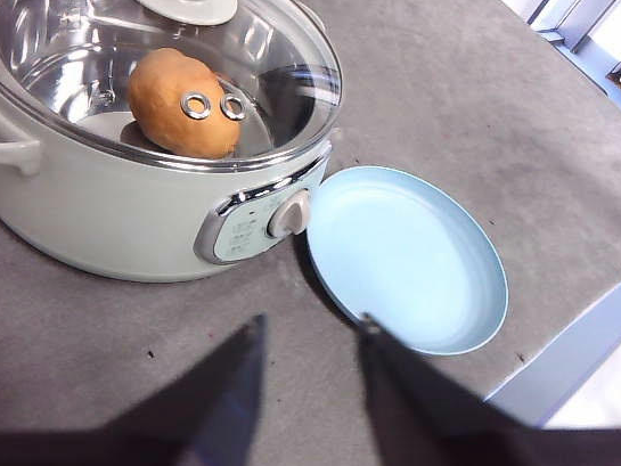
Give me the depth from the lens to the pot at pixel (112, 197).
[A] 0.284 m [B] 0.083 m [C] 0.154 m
[A] 0.284 m
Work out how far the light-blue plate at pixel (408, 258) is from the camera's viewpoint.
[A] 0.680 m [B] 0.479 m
[B] 0.479 m
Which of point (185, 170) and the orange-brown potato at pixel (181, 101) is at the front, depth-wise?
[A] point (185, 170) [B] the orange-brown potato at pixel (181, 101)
[A] point (185, 170)
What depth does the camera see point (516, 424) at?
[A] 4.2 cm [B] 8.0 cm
[B] 8.0 cm
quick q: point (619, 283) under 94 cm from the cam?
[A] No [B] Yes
[B] Yes
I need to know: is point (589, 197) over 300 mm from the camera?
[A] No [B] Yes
[B] Yes
